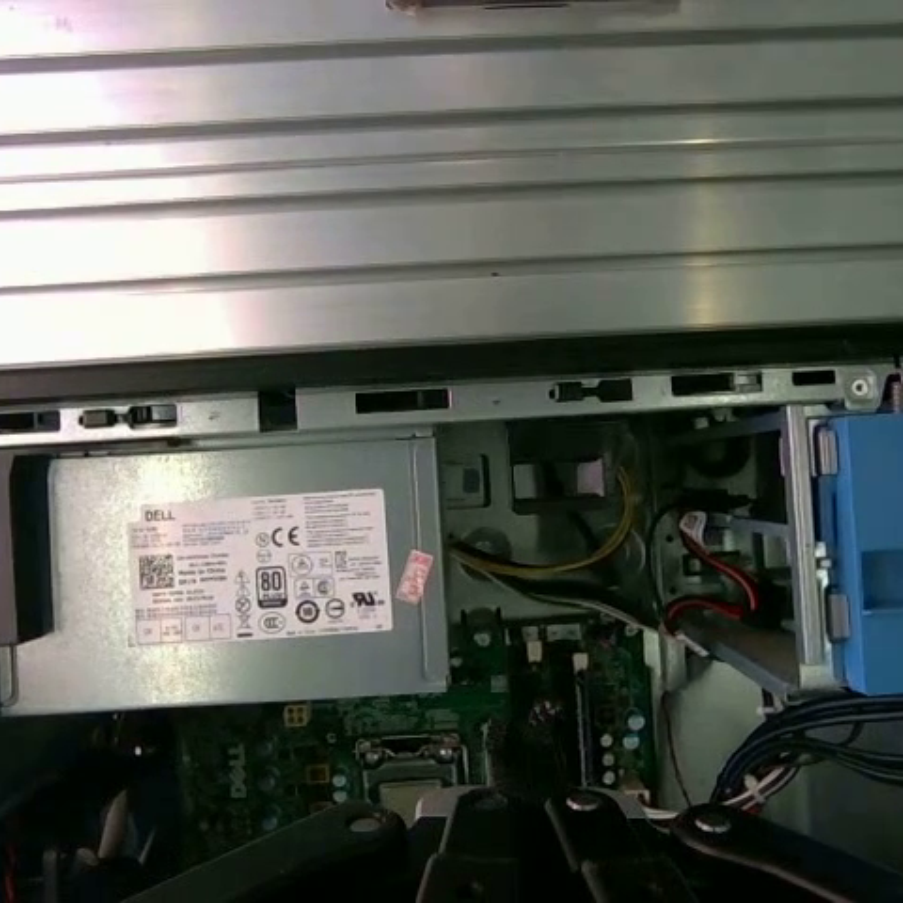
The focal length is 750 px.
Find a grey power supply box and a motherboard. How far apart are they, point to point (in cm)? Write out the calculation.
Grey power supply box: at (273, 572), depth ≈ 22.2 cm
Motherboard: at (544, 710), depth ≈ 35.7 cm
Difference across the image ≈ 12.7 cm
Depth difference = 35.7 - 22.2 = 13.5 cm
Distance = √(difference across the image² + depth difference²) = √(12.7² + 13.5²) = 18.5 cm
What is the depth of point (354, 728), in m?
0.359
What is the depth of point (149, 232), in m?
0.382
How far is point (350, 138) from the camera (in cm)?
38.7
